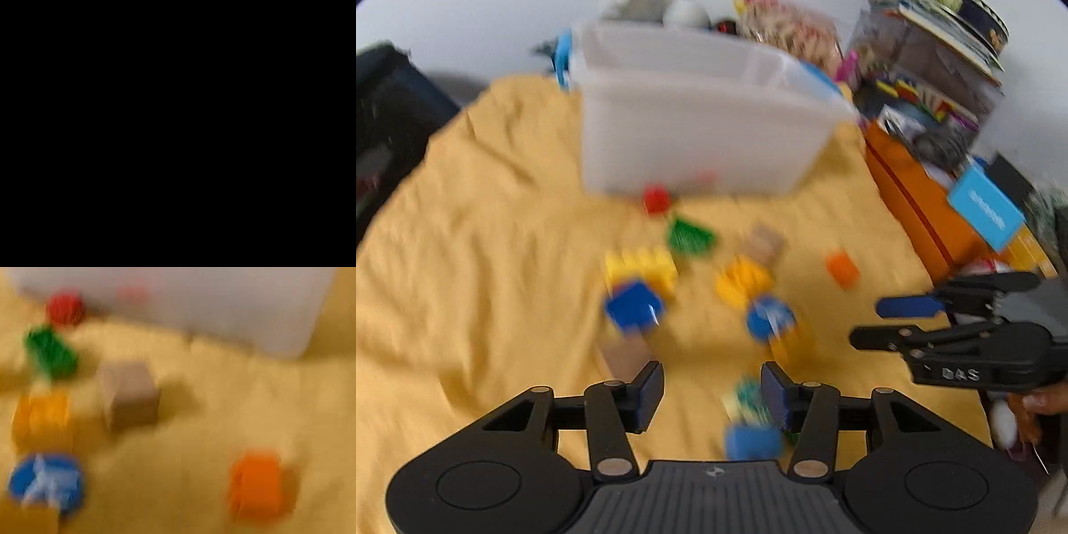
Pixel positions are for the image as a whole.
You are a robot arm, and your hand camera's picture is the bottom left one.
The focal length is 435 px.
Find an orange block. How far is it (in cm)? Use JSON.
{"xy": [257, 486], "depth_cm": 20.8}
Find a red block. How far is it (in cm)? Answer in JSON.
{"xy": [66, 308], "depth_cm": 29.7}
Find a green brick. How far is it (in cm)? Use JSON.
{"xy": [51, 351], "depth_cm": 26.8}
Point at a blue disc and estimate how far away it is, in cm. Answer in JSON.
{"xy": [48, 482], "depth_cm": 22.0}
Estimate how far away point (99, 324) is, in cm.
30.9
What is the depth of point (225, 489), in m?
0.22
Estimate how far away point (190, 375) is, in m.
0.27
